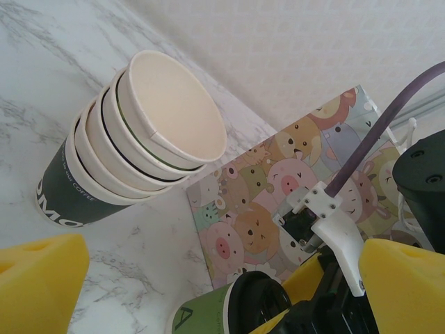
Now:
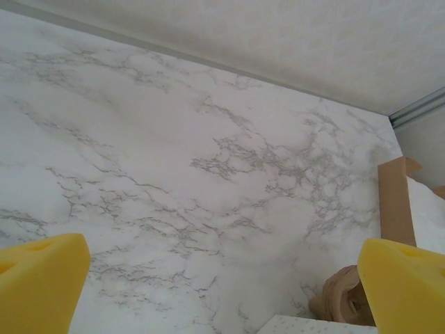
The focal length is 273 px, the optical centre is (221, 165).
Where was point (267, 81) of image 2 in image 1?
[234, 96]
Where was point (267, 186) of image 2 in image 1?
[230, 147]
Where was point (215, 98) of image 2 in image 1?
[205, 87]
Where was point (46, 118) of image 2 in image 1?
[115, 45]
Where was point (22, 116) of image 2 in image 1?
[103, 37]
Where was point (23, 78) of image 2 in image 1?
[106, 21]
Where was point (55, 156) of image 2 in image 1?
[117, 65]
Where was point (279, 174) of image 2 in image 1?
[238, 145]
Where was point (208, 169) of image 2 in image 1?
hidden
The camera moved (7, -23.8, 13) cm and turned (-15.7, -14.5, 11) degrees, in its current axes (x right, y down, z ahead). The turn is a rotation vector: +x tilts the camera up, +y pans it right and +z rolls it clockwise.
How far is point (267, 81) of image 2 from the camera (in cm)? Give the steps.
Same point in image 1: (234, 96)
Lens distortion: small
Without the rotation = (234, 96) rotated by (15.7, 14.5, -11) degrees = (288, -6)
Parallax in y = -6 − 81 = -87 px
Pixels from centre = -6 − 165 = -171 px
Depth = (focal length × move down − pixels from centre × move ahead) ÷ parallax = (273 × (-23.8) − (-171) × 13) ÷ (-87) = (-6497.4 − (-2223)) ÷ (-87) = -4274.4 ÷ (-87) = 49.1 cm
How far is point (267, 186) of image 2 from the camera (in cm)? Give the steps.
Same point in image 1: (230, 147)
Lens distortion: small
Without the rotation = (230, 147) rotated by (15.7, 14.5, -11) degrees = (292, 57)
Parallax in y = 57 − 186 = -129 px
Pixels from centre = 57 − 165 = -108 px
Depth = (focal length × move down − pixels from centre × move ahead) ÷ parallax = (273 × (-23.8) − (-108) × 13) ÷ (-129) = (-6497.4 − (-1404)) ÷ (-129) = -5093.4 ÷ (-129) = 39.5 cm
